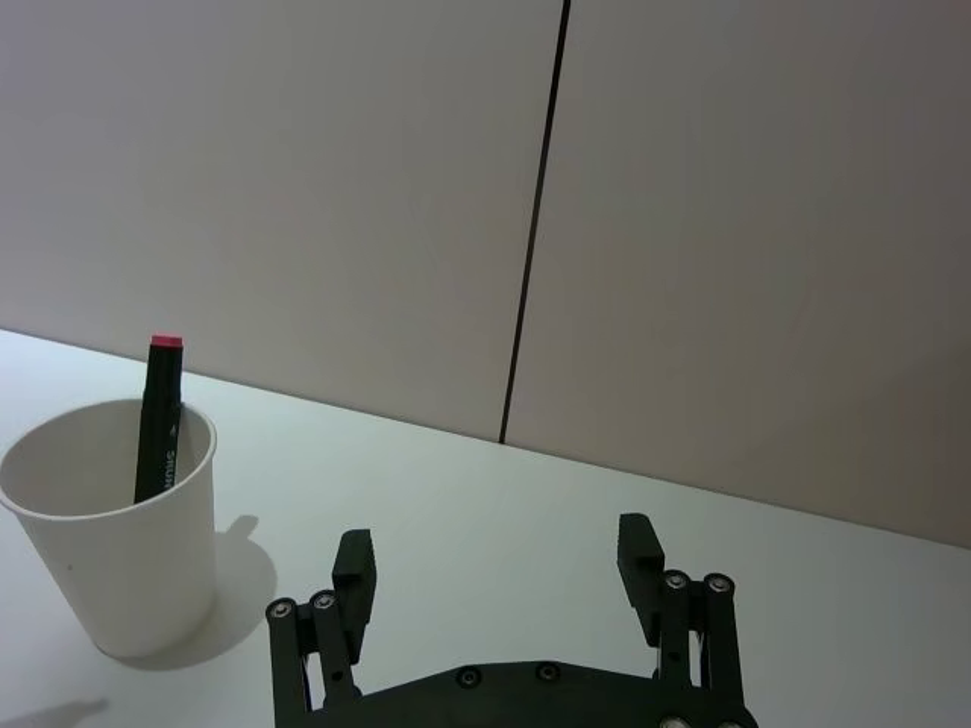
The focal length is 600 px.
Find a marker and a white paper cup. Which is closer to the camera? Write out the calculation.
Marker: pixel (163, 378), depth ≈ 30.3 cm
White paper cup: pixel (132, 567), depth ≈ 26.6 cm
Compare the depths: 26.6 < 30.3
Answer: white paper cup
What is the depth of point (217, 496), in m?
0.421
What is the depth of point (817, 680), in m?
0.355
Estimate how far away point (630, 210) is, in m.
0.387
